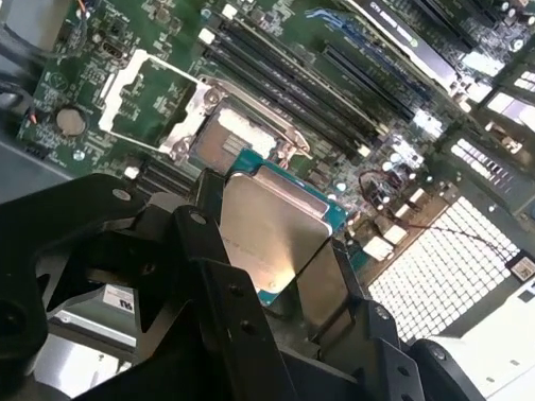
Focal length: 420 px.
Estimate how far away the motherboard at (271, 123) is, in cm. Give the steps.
True span ≈ 33.5 cm
Opposite edges: (23, 123), (452, 123)
Apparent span = 452 − 23 = 429 px
Depth = focal length × true span / apparent span = 420 × 33.5 / 429 = 32.8 cm
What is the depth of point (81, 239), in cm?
8.9
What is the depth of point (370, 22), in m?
0.228
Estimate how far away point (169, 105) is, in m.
0.314
